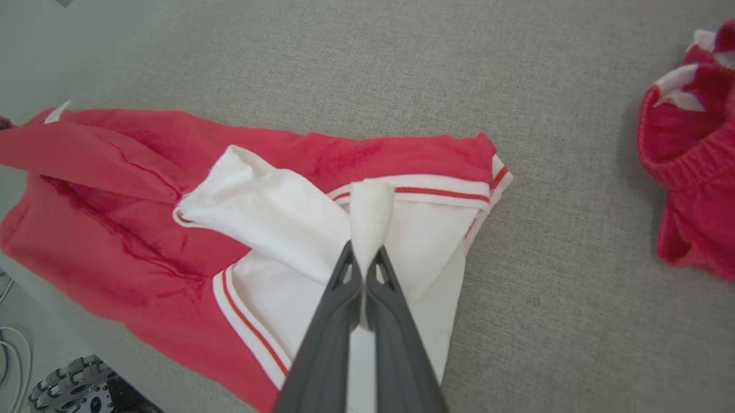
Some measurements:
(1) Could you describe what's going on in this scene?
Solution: A dark gripper is pinching a piece of white cloth that is part of a loosely folded red and white textile. The textile lies on a plain greyish surface, with another bunched red and white cloth at the right edge. Some cables and a dark patterned object are visible in the lower left corner.
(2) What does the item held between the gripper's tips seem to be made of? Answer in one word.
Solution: Fabric
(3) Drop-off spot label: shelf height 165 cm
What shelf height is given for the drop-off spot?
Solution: The shelf height given for the drop-off spot is 165 cm.
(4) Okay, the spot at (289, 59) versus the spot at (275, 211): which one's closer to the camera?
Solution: The spot at (275, 211)
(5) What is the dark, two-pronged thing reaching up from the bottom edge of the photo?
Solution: It is a gripper, with its two dark fingers closed together at the tips.
